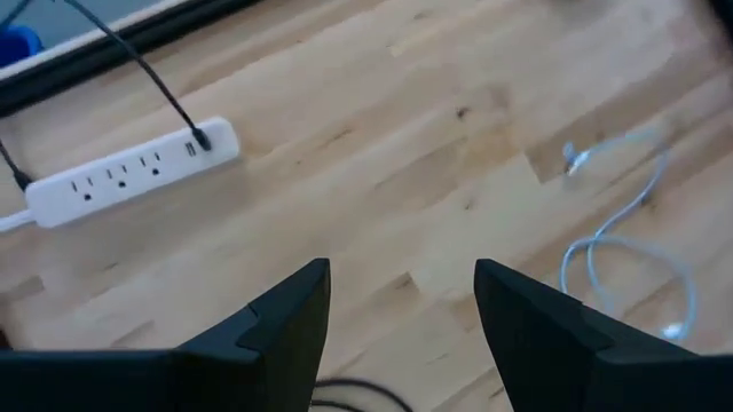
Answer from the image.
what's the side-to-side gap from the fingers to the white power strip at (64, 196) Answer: 27.1 centimeters left
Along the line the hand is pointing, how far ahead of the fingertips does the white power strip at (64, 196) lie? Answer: 20.1 centimeters
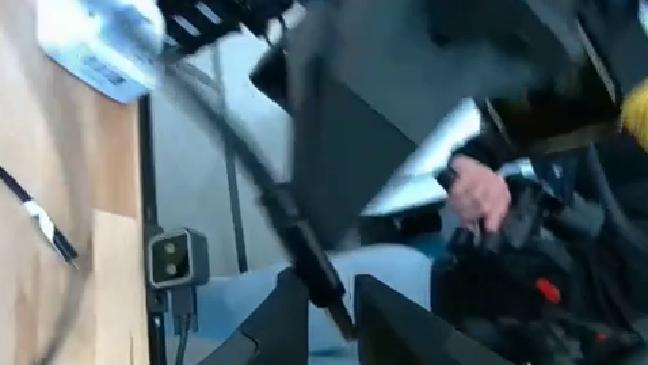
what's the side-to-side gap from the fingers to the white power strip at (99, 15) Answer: 16.4 centimeters left
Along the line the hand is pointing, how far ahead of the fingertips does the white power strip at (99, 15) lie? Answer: 29.0 centimeters
